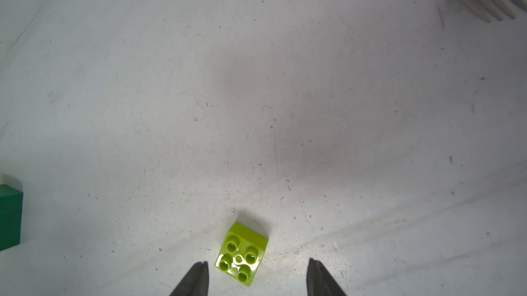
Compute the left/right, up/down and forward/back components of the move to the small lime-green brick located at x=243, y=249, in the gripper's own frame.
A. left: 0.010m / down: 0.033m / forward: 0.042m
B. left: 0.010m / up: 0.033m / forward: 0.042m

A. left: 0.010m / down: 0.033m / forward: 0.042m

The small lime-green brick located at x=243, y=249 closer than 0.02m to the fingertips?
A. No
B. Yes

A. No

